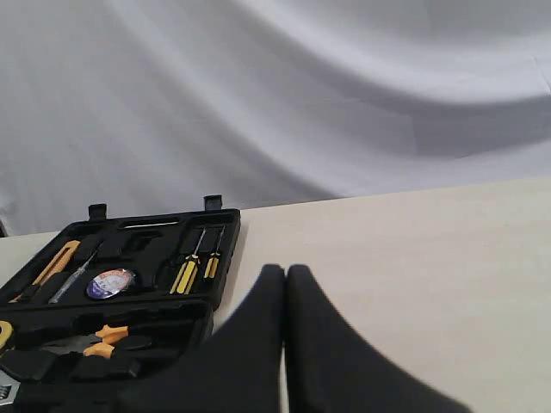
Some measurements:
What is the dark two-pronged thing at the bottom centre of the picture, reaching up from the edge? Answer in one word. Gripper
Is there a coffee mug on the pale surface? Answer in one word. No
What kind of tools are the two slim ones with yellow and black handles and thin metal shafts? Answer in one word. Screwdrivers
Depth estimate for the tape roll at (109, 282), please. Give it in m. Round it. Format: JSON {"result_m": 0.49}
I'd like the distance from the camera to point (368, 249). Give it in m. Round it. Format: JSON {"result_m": 0.52}
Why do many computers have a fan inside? The fan moves air to carry heat away from parts such as the processor so they don't overheat.
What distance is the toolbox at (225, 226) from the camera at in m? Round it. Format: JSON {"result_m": 0.59}
